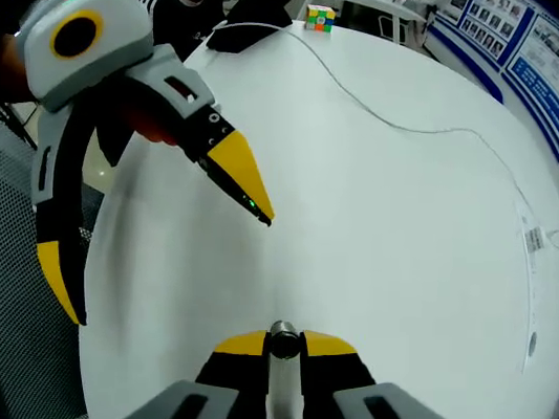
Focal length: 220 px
The distance from the camera to the spot at [149, 129] comes out to 118 mm.
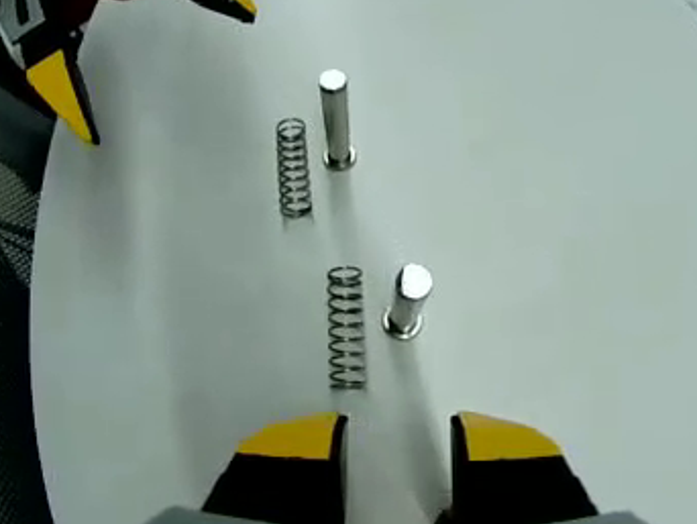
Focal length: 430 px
The distance from the camera to the spot at [54, 286] comes out to 200 mm.
